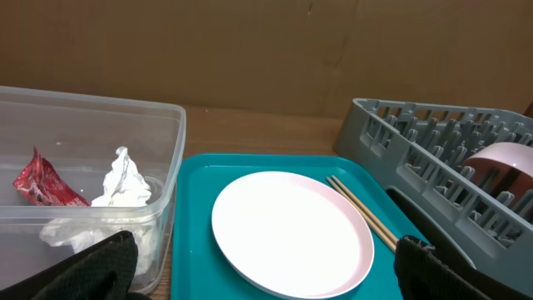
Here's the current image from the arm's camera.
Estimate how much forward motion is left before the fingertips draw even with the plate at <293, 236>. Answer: 16.9 centimeters.
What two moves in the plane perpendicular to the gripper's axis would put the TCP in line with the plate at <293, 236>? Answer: 3.1 centimeters right and 15.6 centimeters down.
